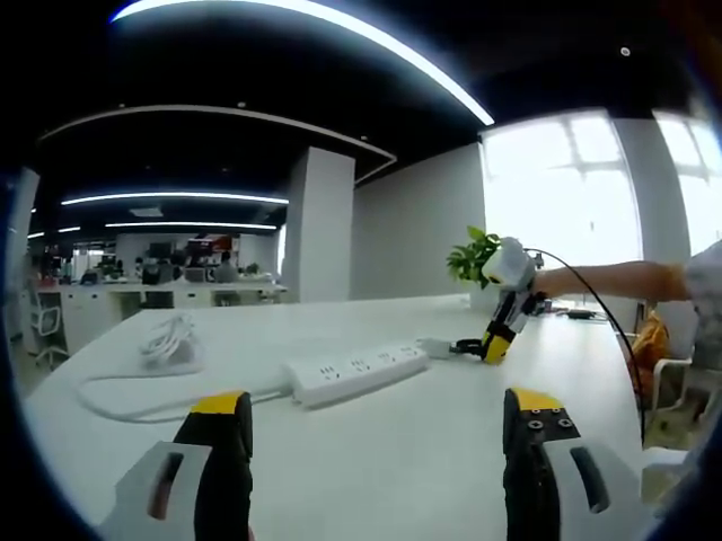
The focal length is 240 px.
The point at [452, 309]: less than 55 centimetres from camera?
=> no
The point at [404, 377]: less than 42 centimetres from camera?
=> yes
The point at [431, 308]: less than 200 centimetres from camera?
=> yes
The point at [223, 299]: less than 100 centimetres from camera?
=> no
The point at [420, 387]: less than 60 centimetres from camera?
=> yes
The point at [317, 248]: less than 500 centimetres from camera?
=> yes
